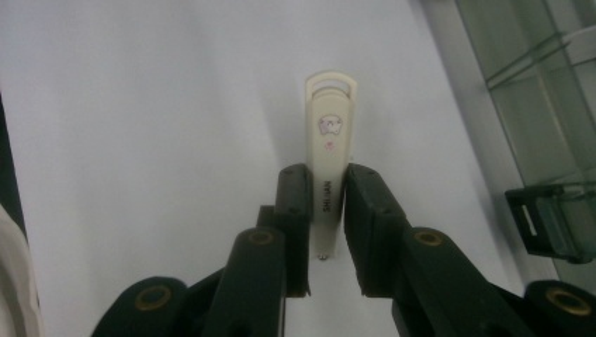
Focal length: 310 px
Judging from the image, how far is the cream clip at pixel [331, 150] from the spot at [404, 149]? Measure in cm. It comes to 6.1 cm.
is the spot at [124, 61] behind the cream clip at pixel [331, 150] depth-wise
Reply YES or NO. YES.
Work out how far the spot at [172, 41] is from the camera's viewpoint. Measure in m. About 0.139 m from the camera.
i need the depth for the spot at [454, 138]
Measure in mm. I'd estimate 134 mm.
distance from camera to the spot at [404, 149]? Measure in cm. Looks like 13.3 cm.
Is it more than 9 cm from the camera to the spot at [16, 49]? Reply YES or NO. YES.
